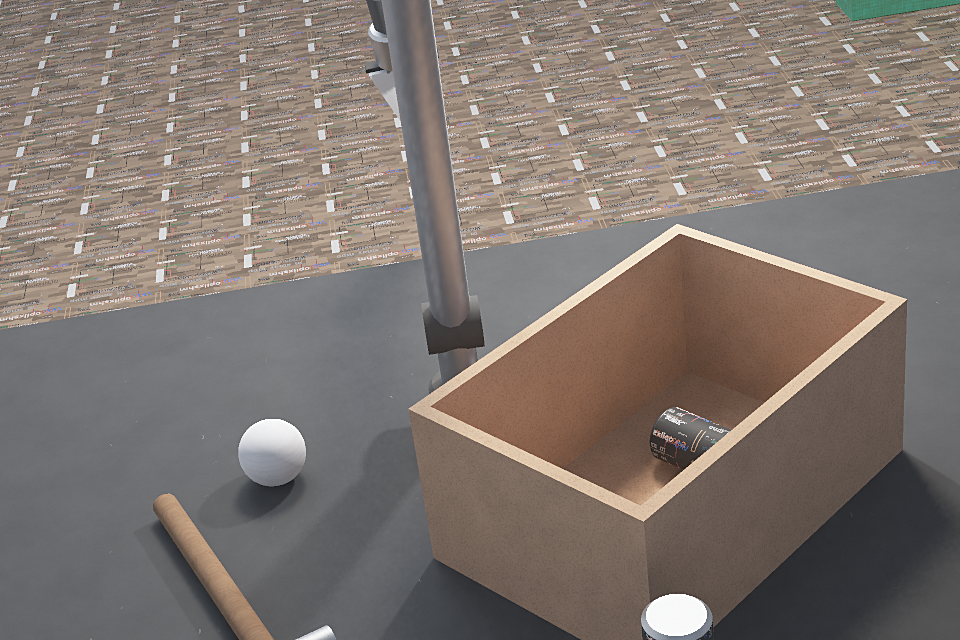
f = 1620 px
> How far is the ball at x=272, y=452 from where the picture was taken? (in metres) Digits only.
1.58
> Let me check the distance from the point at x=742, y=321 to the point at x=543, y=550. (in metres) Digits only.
0.37
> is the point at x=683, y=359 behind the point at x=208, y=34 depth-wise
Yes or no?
No
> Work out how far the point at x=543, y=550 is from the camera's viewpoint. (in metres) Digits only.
1.36
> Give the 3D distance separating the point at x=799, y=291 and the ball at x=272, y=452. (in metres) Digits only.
0.53
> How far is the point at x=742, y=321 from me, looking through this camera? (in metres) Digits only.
1.60
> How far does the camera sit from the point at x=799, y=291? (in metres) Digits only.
1.53
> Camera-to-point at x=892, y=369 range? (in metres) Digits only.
1.48
